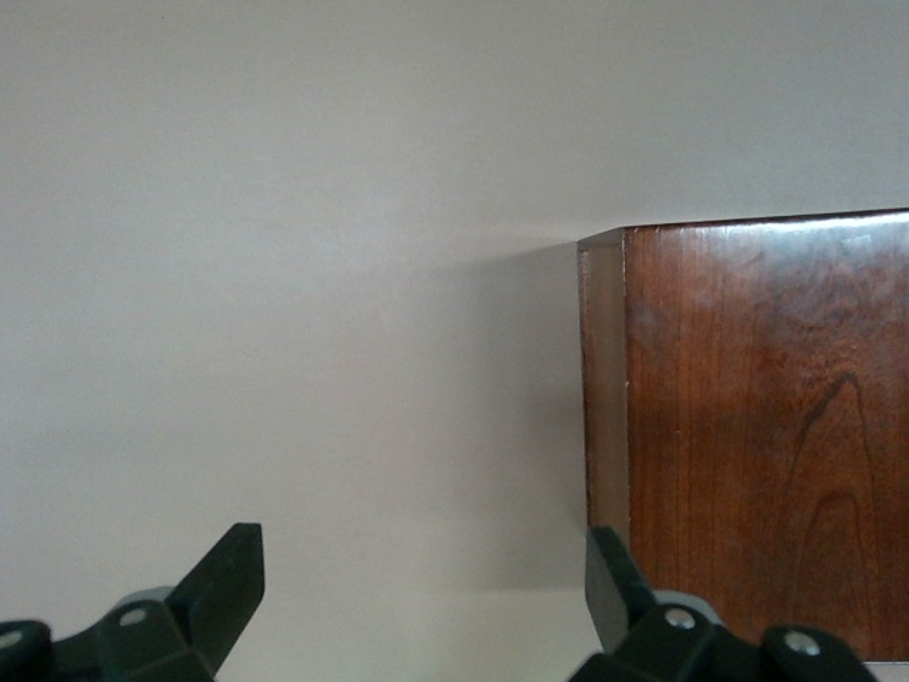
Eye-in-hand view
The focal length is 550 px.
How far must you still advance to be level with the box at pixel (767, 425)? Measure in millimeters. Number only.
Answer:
236
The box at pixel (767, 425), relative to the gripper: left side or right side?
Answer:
right
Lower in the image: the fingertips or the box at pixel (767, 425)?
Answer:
the fingertips
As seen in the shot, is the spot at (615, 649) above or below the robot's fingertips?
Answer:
below
